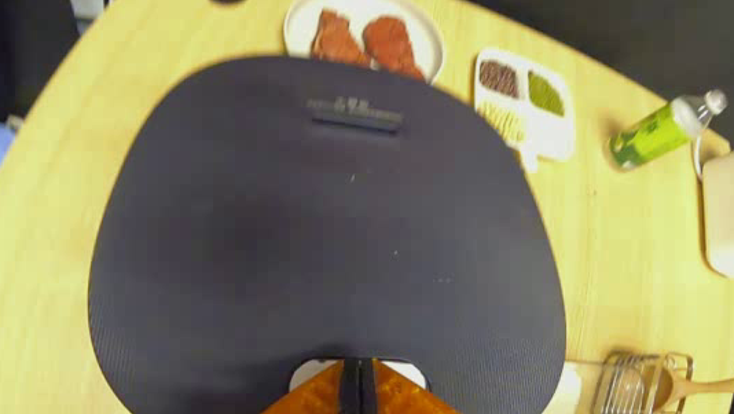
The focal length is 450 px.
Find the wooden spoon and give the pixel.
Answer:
(709, 385)

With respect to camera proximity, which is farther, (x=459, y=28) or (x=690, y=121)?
(x=459, y=28)

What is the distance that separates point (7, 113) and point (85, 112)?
721 millimetres

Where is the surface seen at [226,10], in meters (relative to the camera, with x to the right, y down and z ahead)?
(-0.169, -0.270, 0.464)

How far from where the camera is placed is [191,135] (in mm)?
177

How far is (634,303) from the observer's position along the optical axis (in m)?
0.494

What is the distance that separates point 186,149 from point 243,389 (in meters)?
0.113

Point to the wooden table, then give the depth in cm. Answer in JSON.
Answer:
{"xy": [43, 240], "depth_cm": 31.6}

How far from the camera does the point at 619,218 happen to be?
20.93 inches

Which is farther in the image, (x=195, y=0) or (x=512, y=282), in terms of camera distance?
(x=195, y=0)

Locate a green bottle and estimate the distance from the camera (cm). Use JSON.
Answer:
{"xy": [663, 131], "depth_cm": 46.0}

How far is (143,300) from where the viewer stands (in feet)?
0.483

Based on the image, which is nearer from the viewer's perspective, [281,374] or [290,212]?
[281,374]

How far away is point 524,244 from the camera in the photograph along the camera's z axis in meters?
0.196

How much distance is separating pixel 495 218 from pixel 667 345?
0.521 meters

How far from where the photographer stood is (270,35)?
0.466m

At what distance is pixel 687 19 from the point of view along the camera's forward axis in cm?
49.3

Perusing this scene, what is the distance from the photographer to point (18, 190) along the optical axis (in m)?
0.322

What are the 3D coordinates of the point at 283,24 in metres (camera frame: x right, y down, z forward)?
(-0.097, -0.247, 0.476)

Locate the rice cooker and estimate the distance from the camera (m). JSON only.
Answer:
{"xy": [325, 240], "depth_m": 0.173}

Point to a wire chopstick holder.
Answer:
(632,387)

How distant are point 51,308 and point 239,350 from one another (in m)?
0.270
